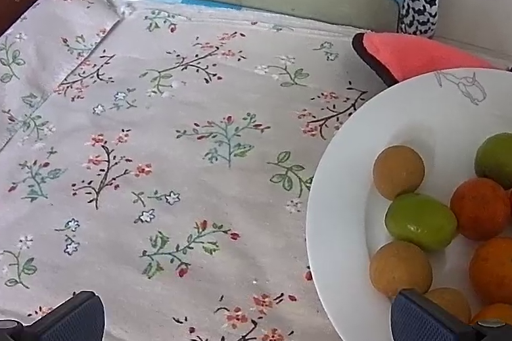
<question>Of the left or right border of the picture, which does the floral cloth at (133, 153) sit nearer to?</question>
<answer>left</answer>
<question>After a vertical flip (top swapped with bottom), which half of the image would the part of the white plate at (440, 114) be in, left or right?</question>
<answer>right</answer>
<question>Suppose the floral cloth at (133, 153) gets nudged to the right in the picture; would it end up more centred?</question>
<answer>yes</answer>
